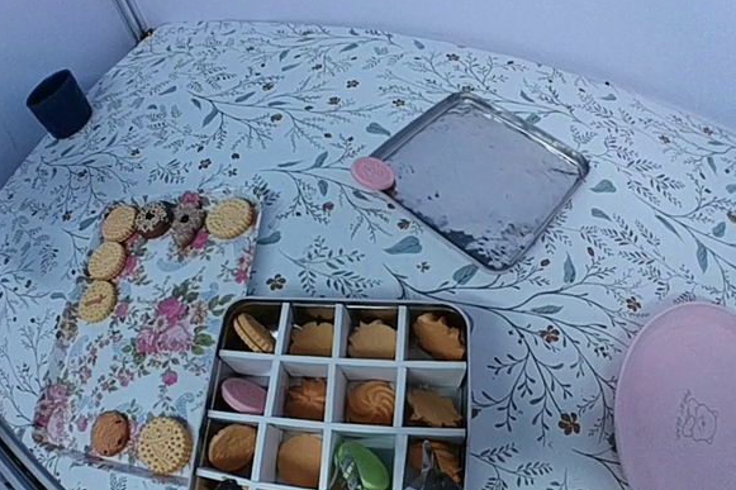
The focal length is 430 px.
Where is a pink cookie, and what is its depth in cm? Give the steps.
Position in the image: (242, 394)
Endpoints: (221, 391), (265, 400)
Size in pixels = √((265 − 221)² + (400 − 391)²) = 45 px
True size ≈ 3.3 cm
Depth = focal length × true size ÷ size in pixels = 430 × 3.3 ÷ 45 = 31.5 cm
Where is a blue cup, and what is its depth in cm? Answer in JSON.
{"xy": [58, 104], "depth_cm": 54.3}
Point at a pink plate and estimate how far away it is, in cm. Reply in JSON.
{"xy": [675, 423], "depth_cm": 25.7}
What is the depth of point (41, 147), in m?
0.606
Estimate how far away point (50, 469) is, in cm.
32.8
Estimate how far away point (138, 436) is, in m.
0.333
